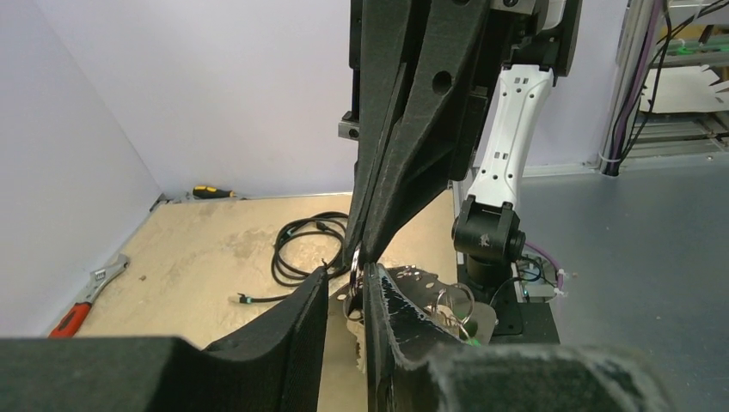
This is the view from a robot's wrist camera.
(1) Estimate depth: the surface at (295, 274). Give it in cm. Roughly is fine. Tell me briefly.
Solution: It's 65 cm away.
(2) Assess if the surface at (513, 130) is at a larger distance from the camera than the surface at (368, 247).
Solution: yes
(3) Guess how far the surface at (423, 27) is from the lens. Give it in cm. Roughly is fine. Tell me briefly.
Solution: About 15 cm.
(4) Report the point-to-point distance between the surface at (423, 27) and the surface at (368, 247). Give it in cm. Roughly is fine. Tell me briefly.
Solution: roughly 9 cm
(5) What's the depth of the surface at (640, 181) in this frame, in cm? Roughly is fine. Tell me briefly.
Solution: 67 cm.
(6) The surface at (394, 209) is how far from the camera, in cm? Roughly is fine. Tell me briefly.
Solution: Looks like 15 cm.
